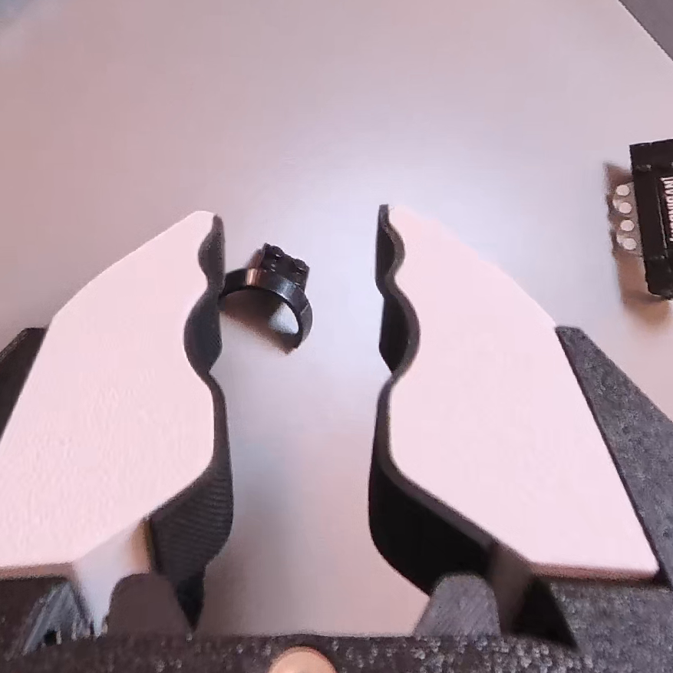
Input: Report the depth value at point (24, 437). Use cm. Reply in plain English.
Output: The camera is 7.6 cm from point (24, 437).
Input: When you look at this picture and think about how far things are from the camera, which would you say is nearer, point (663, 8) or point (261, 587)? Reply in plain English.
Output: Looks like point (261, 587).
Input: How far away from the viewer does point (567, 38) sit (cm)? Reply in plain English.
Output: I'd say 27.3 cm.
Input: Along the viewing direction, how far away is point (463, 290) (cm)? Reply in plain English.
Output: The depth is 10.3 cm.
Input: From this vantage point, how far off is point (496, 87) (cm)? Reply in plain English.
Output: Somewhere near 24.6 cm.
